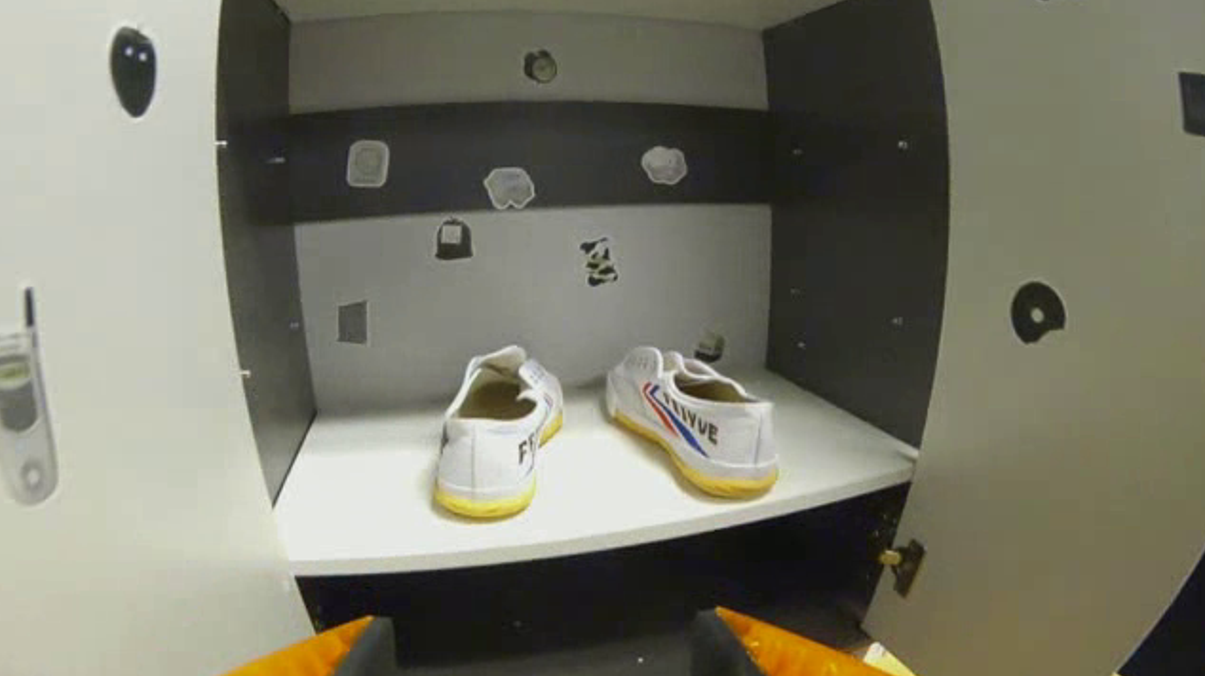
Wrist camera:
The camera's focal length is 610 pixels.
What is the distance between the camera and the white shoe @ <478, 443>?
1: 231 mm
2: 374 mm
2
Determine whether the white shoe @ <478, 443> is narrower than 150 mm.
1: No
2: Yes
2
